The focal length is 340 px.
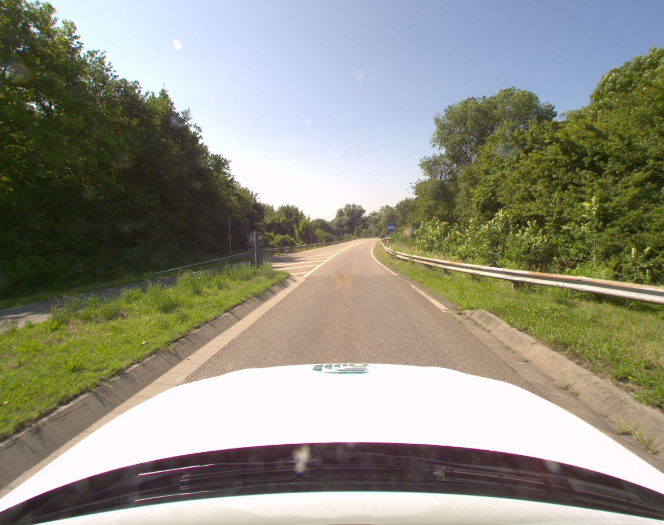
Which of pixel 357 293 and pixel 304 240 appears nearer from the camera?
pixel 357 293

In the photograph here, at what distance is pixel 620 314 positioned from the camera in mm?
6304

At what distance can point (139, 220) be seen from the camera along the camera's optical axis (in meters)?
22.8

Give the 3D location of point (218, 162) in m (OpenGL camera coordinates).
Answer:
(-9.42, 8.22, -28.08)

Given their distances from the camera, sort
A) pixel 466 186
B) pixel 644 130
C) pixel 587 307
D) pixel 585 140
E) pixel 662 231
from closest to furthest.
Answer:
pixel 587 307
pixel 662 231
pixel 644 130
pixel 585 140
pixel 466 186

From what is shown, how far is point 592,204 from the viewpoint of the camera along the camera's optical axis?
1010cm

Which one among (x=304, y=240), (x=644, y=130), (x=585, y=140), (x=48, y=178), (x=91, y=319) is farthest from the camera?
(x=304, y=240)

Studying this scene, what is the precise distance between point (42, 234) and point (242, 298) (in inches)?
626

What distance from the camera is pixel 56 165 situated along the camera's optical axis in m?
15.0

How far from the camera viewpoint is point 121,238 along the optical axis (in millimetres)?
22881

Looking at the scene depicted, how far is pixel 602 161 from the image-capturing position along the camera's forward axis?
42.2 ft

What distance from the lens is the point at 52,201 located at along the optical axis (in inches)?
740

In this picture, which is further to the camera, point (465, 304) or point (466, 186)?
point (466, 186)

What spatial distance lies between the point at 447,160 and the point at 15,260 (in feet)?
111

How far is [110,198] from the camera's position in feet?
67.5

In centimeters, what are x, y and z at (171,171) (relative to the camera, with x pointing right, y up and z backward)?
(-1037, 580, -2198)

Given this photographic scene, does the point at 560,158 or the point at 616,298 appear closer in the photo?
the point at 616,298

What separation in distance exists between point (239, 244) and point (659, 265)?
3221cm

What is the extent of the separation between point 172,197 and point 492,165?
73.4ft

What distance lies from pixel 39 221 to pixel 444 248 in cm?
2184

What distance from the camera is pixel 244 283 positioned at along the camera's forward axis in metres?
9.33

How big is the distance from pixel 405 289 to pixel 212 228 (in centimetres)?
2220

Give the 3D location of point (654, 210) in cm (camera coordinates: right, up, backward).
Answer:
(991, 157, -1035)
